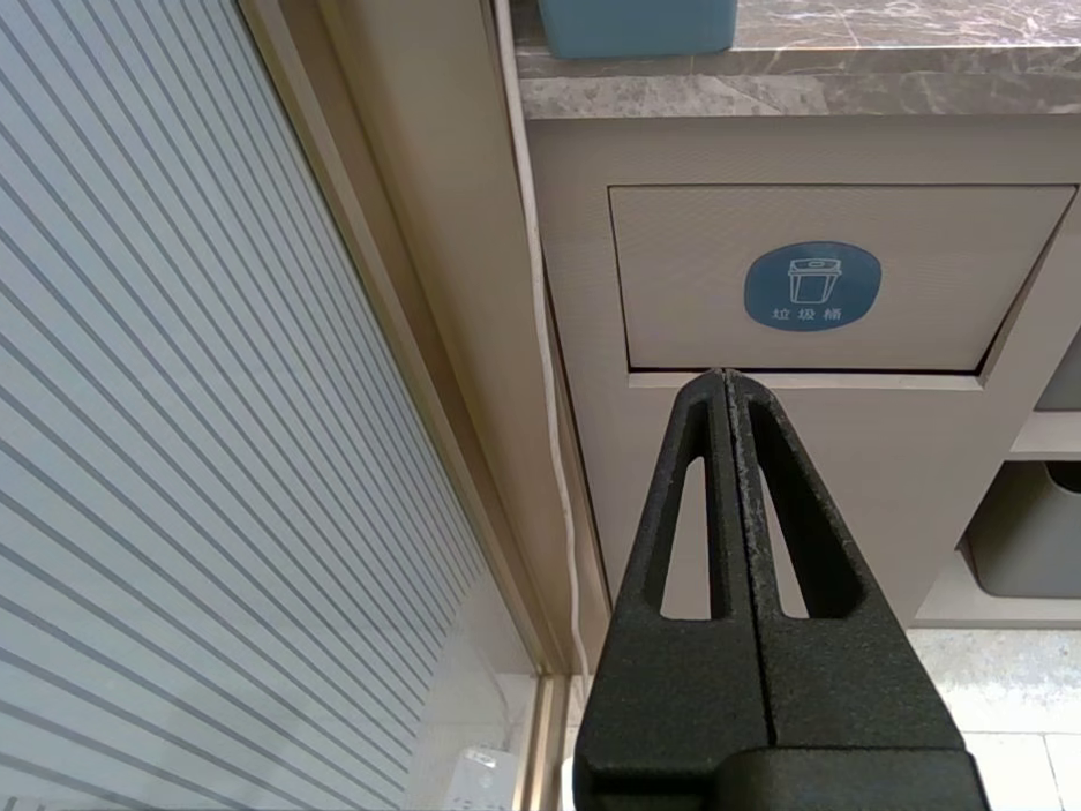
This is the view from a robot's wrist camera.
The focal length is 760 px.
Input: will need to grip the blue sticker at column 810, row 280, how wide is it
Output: 10.0cm
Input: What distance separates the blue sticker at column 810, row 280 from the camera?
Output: 56.0cm
